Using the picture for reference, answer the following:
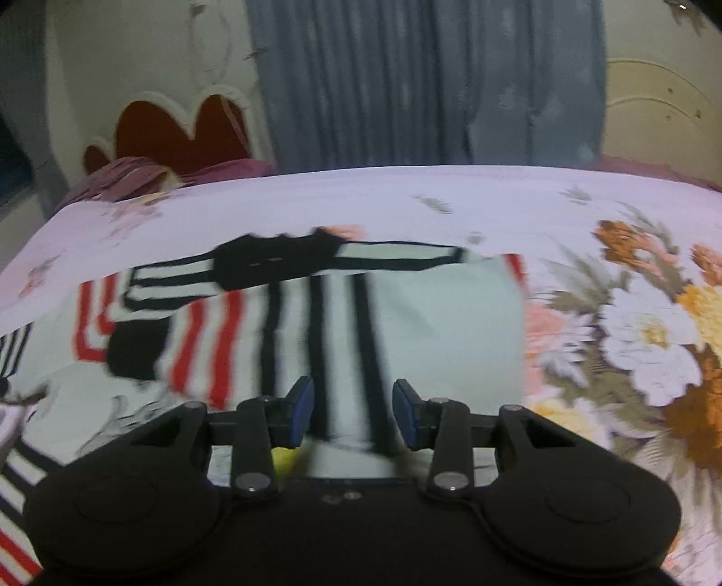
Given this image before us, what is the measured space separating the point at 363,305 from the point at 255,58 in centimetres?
173.6

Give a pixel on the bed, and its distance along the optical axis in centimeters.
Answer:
(405, 199), 44.2 centimeters

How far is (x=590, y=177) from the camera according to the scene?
0.463 meters

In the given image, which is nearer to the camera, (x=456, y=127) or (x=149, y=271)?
(x=149, y=271)

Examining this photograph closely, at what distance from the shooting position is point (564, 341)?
243 mm

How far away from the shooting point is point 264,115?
5.050 feet

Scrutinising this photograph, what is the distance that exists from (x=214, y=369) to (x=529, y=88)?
5.263ft

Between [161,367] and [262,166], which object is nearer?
[161,367]

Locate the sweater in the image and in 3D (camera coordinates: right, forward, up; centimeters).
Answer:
(405,324), at (3.7, 26.7, -1.0)

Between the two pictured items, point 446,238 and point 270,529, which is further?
point 446,238

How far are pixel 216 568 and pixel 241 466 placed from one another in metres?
0.028

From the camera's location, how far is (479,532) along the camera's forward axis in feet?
0.146

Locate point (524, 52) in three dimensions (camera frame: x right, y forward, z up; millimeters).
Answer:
(721, 1005, 1126)

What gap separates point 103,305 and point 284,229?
264 millimetres

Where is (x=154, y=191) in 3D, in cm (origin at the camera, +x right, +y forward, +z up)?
(-105.4, 143.2, 62.3)

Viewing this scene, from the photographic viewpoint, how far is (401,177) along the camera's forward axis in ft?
1.635

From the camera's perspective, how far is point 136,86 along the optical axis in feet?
4.612

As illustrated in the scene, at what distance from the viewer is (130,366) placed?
263 mm

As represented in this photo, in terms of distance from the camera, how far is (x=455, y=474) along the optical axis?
6.0 cm
